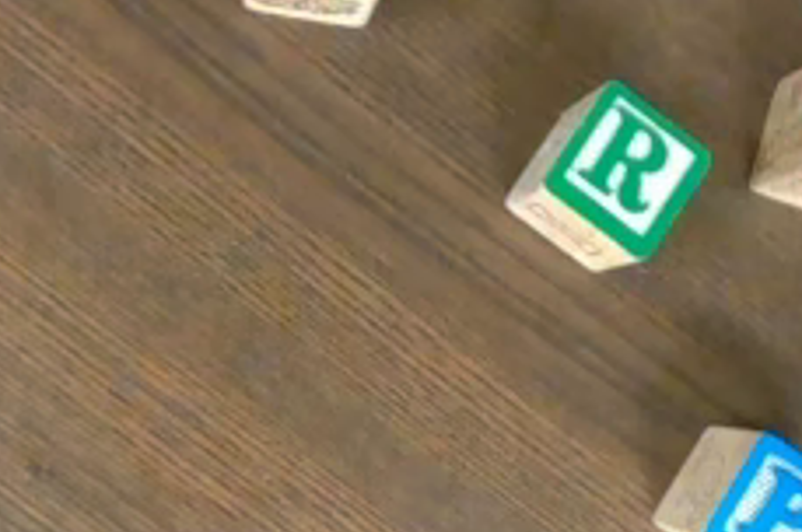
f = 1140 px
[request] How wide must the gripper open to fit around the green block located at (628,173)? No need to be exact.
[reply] 3 centimeters
